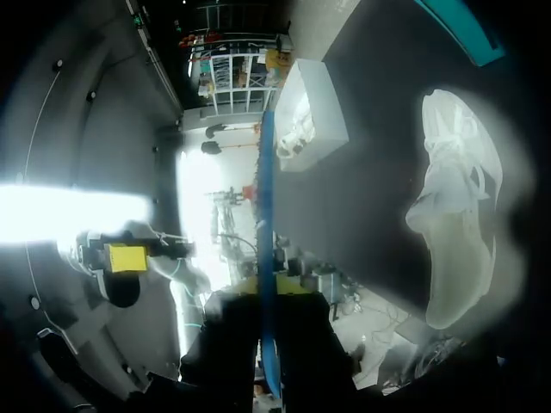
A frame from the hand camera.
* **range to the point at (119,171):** 2.483 metres
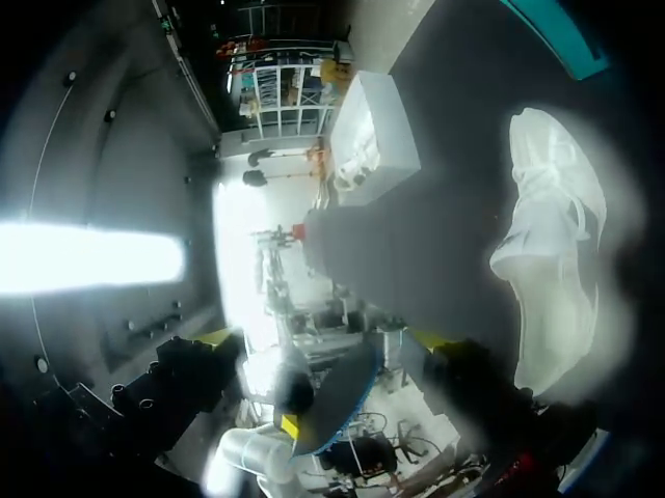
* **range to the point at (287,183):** 4.724 metres
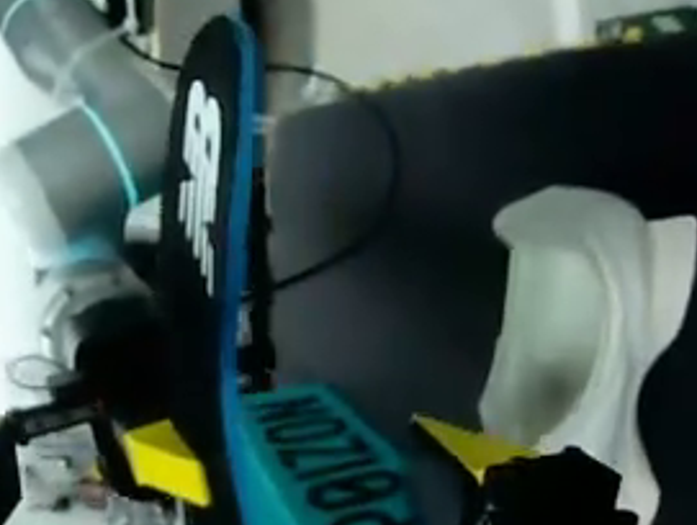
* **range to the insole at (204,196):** 0.146 metres
